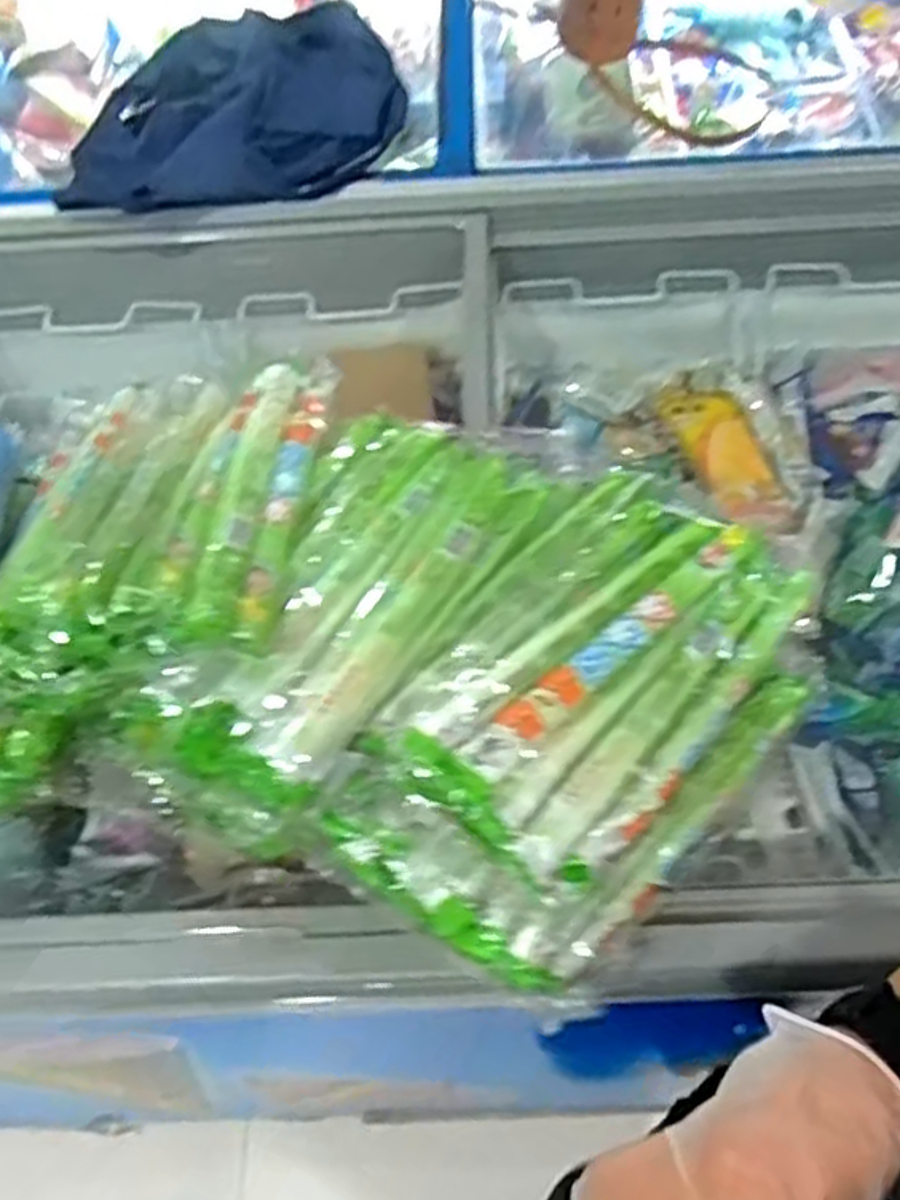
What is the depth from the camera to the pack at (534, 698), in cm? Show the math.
Edge pixels: (720, 518), (441, 943)
Actual size parallel to the image plane ~ 32.7 cm
Size in the image = sqrt((720 - 441)**2 + (943 - 518)**2) = 508 px
Focal length ~ 990 px
Depth = focal length * actual size / size in the image = 990 * 32.7 / 508 = 63.7 cm
